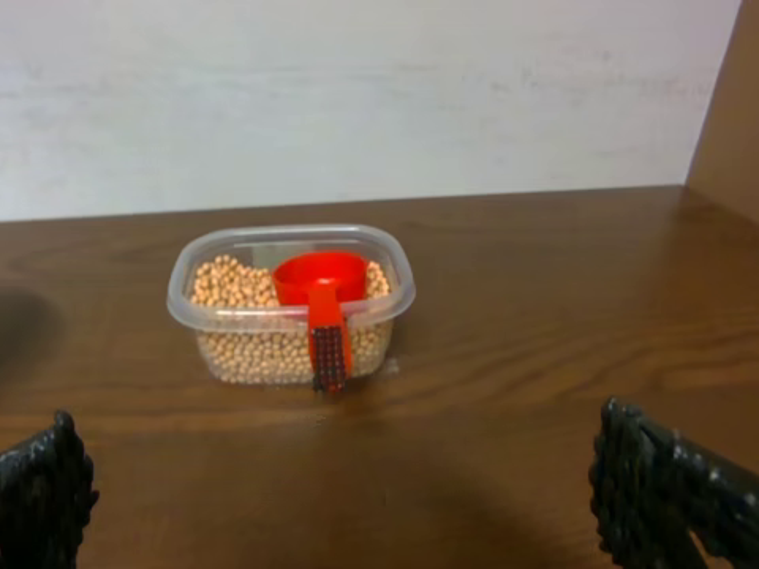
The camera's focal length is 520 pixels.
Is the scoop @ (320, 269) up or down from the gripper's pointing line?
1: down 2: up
1
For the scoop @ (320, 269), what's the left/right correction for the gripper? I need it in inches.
0.4 inches left.
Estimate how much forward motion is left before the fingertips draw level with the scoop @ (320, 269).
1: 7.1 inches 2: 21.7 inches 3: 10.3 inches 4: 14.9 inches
3
